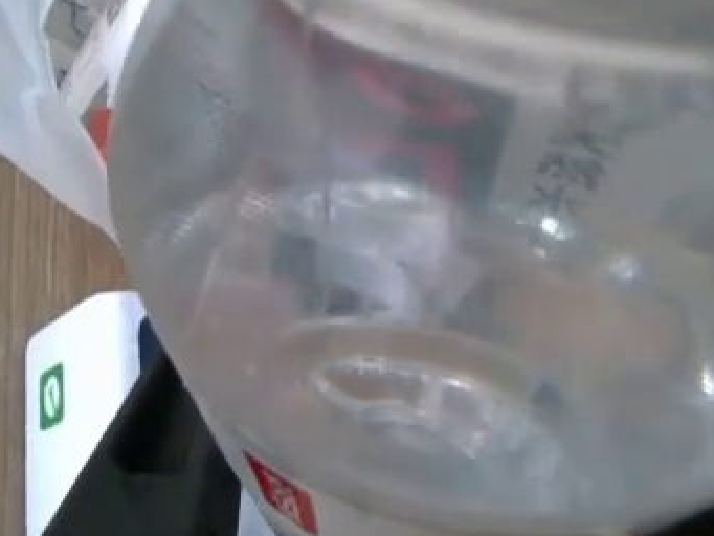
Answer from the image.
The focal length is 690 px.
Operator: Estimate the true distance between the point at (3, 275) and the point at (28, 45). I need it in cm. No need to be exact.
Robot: 8 centimetres
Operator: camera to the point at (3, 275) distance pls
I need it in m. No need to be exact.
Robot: 0.24 metres
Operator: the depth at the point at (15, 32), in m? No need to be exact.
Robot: 0.21 metres
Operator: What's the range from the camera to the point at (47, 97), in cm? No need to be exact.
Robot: 22 centimetres
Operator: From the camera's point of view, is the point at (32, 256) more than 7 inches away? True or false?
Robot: true
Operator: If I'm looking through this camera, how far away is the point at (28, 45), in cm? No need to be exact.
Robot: 21 centimetres
